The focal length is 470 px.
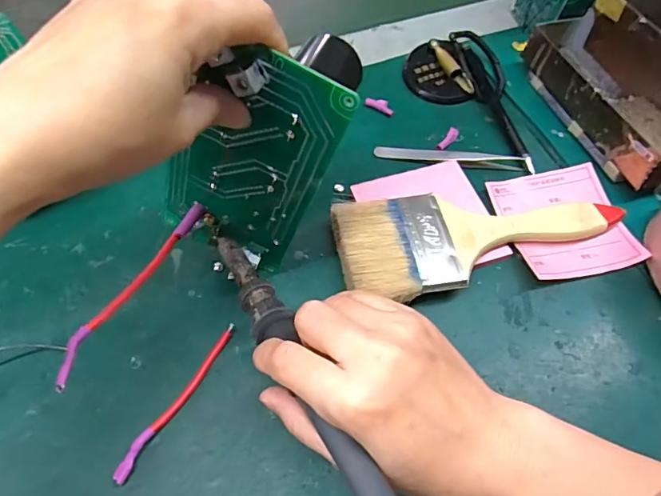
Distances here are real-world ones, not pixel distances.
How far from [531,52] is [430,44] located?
0.085 meters

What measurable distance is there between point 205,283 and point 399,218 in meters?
0.133

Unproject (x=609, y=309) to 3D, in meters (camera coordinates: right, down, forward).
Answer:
(0.181, 0.040, 0.304)

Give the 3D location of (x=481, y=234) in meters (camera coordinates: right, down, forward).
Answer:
(0.099, -0.009, 0.306)

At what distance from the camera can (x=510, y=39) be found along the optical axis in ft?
1.439

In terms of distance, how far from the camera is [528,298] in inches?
12.03

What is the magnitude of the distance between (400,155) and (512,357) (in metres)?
0.167

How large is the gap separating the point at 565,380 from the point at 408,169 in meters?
0.175

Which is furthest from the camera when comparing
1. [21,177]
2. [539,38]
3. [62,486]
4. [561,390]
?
[539,38]

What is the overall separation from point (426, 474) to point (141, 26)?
0.185m

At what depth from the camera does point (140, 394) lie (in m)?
0.268

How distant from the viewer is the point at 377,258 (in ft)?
0.949

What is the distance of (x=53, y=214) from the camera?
1.070 ft

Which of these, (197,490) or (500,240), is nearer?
(197,490)

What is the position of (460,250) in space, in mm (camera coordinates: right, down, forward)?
(83, 2, 297)

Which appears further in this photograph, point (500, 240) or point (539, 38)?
point (539, 38)

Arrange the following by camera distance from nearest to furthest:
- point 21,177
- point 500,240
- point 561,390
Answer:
point 21,177 < point 561,390 < point 500,240

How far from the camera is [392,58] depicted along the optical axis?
1.370 feet

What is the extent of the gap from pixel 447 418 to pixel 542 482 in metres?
0.041

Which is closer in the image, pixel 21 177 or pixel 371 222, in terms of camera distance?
pixel 21 177

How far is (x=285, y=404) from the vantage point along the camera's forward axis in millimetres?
207

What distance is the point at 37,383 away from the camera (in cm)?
26.9

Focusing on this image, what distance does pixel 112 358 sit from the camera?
27.7cm
